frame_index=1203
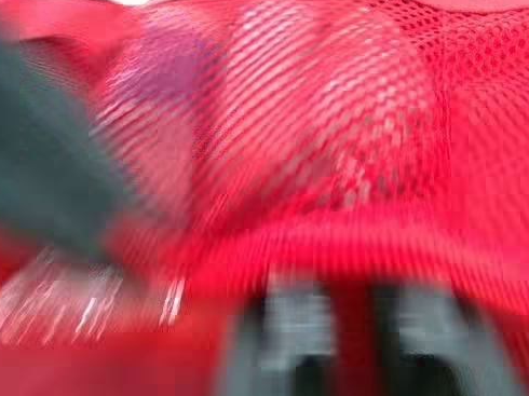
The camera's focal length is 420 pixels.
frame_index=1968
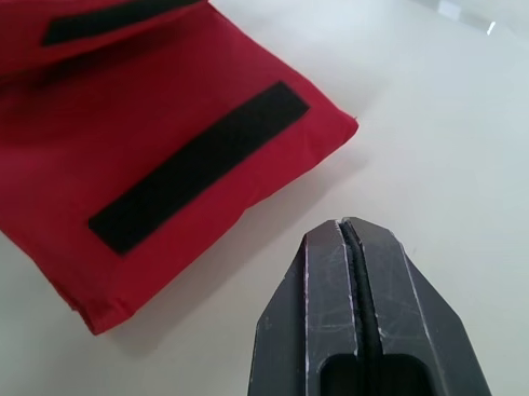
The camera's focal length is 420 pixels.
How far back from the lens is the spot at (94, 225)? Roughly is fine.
18 cm
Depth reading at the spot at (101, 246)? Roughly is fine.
18 cm
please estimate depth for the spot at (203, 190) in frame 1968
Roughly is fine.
20 cm
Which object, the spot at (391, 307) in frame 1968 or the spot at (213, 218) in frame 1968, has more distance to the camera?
the spot at (213, 218) in frame 1968
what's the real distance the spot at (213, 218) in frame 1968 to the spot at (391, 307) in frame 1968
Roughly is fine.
14 cm
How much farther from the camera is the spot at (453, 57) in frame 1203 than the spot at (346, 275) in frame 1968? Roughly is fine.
3 cm
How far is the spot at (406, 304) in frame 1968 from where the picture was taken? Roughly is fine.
6 cm
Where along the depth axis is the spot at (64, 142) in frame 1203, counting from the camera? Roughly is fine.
8 cm
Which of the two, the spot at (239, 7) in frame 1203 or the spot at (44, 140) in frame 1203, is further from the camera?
the spot at (239, 7) in frame 1203
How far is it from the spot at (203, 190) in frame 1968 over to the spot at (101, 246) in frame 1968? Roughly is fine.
5 cm
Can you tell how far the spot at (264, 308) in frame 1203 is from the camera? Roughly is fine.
6 cm
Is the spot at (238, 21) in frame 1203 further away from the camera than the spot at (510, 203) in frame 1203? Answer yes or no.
yes
